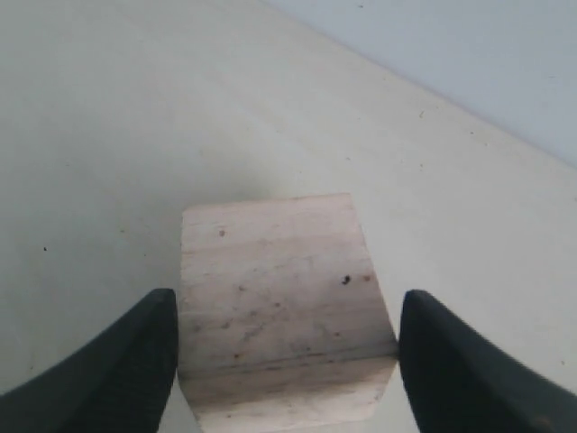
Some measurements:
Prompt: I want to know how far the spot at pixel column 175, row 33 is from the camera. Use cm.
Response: Its depth is about 34.8 centimetres.

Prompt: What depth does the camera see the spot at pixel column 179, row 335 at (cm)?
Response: Around 12.2 centimetres.

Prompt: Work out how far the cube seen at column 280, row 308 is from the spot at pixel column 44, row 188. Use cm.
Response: ~17.7 centimetres

